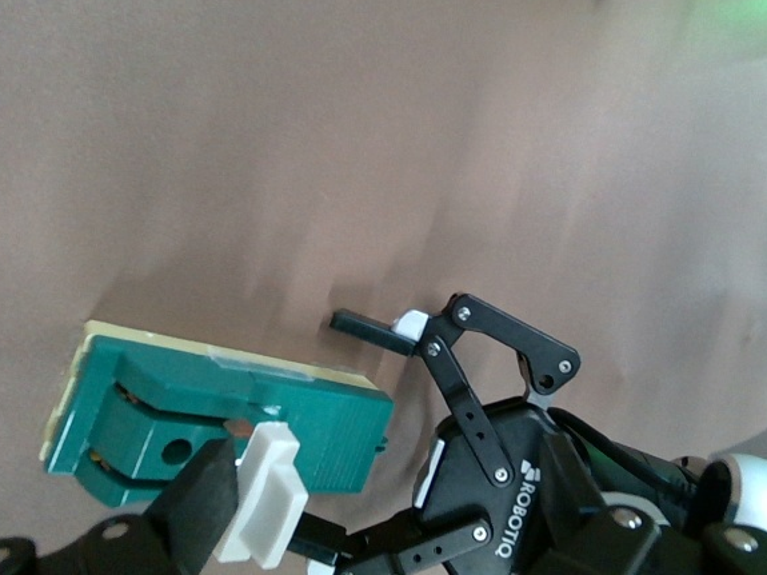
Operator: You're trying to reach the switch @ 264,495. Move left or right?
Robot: left
